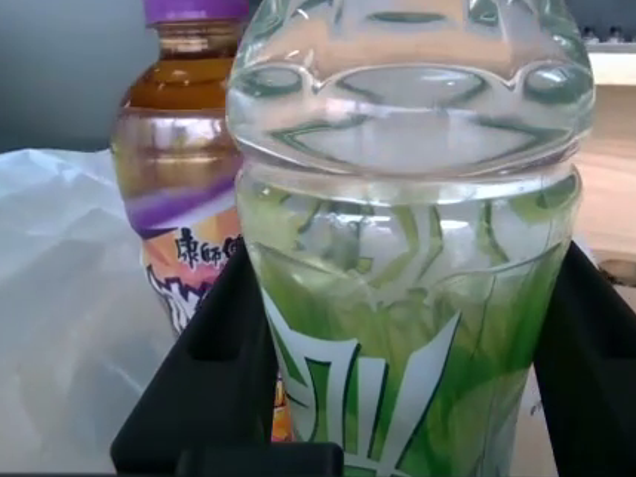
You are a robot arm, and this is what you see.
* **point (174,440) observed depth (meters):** 0.068
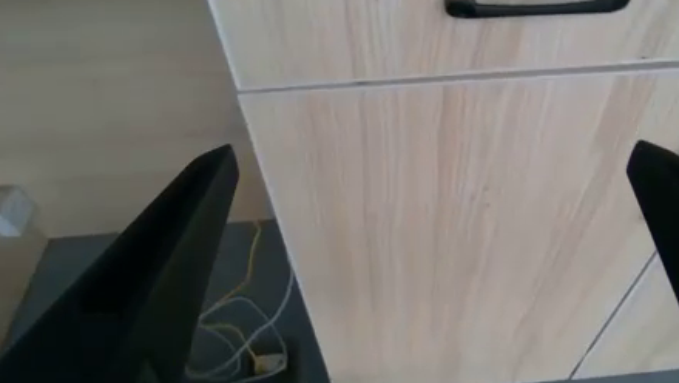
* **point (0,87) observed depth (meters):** 1.054
